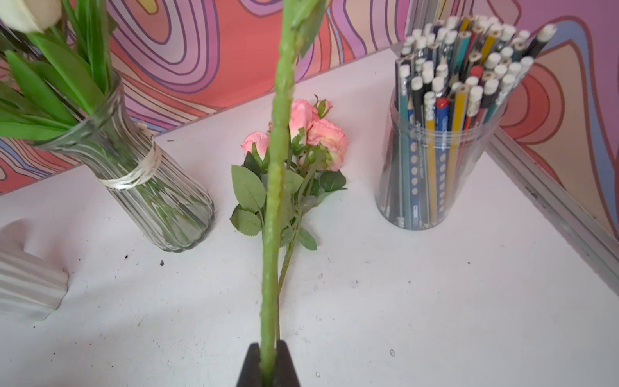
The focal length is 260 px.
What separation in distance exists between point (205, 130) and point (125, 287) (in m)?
0.30

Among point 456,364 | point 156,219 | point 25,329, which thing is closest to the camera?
point 456,364

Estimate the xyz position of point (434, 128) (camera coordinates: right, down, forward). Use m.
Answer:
(0.094, -0.046, 0.222)

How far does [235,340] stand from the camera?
0.29 m

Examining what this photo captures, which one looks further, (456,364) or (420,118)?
(456,364)

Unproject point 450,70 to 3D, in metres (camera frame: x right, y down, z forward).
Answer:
(0.100, -0.083, 0.213)

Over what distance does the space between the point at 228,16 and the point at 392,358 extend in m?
0.52

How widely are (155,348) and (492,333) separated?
1.213 ft

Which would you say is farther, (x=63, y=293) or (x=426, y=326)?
(x=63, y=293)

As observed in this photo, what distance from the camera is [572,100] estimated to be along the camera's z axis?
13.63 inches

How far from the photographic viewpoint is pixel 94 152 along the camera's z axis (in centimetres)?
21.7

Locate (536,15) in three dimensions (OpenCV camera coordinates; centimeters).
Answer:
(25.8, -19.2, 35.8)

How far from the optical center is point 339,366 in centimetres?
27.1

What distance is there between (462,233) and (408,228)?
0.190 ft

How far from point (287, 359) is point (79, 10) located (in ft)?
0.95

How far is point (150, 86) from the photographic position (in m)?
0.48

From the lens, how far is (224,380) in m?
0.27

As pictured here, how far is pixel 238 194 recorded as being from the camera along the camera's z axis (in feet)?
1.19

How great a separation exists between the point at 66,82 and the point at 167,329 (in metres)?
0.27

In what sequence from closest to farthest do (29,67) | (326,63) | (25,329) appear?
(29,67)
(25,329)
(326,63)

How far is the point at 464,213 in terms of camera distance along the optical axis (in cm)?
34.9

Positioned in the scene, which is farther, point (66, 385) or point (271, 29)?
point (271, 29)

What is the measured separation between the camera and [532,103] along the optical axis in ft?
1.28
